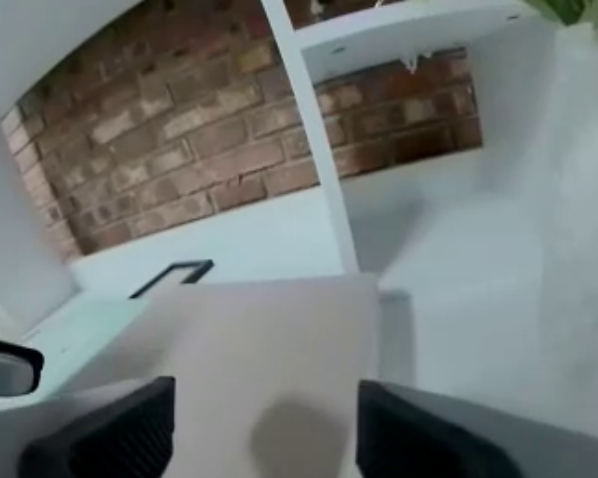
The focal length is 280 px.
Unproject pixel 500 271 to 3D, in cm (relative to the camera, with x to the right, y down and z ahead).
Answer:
(20.8, 3.2, 26.2)

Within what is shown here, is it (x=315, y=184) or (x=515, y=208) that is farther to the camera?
(x=315, y=184)

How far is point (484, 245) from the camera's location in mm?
308

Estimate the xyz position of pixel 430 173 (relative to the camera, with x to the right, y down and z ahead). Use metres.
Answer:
(0.215, -0.107, 0.441)

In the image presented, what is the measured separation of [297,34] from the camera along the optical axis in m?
0.19

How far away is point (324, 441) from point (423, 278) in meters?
0.22

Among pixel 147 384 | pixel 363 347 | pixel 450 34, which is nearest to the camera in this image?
pixel 147 384

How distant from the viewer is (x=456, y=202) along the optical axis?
1.394ft

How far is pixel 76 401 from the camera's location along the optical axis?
0.05m

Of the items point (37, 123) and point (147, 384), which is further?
point (37, 123)

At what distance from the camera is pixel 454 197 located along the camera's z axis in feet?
1.45

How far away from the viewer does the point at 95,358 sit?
0.21 meters

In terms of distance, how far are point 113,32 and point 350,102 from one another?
501 millimetres

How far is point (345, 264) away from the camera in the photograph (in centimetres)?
26.2

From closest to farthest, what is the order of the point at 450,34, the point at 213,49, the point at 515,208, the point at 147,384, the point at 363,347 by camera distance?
the point at 147,384, the point at 363,347, the point at 450,34, the point at 515,208, the point at 213,49

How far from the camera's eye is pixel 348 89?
468 millimetres

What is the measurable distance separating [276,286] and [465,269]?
0.20 meters

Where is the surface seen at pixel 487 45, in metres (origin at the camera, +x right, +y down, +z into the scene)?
(0.263, -0.260, 0.310)

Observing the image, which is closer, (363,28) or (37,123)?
(363,28)

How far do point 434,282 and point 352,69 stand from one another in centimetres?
30.9

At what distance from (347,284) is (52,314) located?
684mm

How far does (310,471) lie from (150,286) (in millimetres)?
456

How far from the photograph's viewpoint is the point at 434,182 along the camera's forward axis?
0.44m
